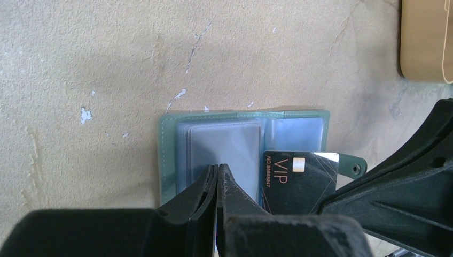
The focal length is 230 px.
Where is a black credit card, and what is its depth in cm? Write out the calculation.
Location: (299, 181)
Endpoints: (263, 182), (335, 184)
Size in pixels = √((335 - 263)² + (184 - 182)²) = 72 px
Actual size ≈ 5.3 cm
Depth = focal length · actual size / size in pixels = 230 · 5.3 / 72 = 16.9 cm
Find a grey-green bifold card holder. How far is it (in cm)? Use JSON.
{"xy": [205, 138], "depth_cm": 14.7}
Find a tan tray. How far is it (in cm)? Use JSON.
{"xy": [427, 18], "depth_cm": 23.1}
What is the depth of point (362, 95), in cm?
25.1
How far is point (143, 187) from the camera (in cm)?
14.6
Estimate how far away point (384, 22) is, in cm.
24.4
